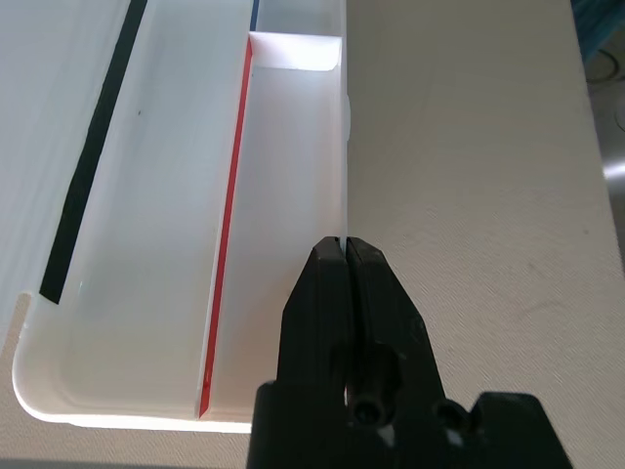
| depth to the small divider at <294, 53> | 15.8 cm |
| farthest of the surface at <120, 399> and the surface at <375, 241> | The surface at <375, 241> |
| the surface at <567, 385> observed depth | 12.1 cm |
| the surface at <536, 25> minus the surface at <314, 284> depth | 8.7 cm |
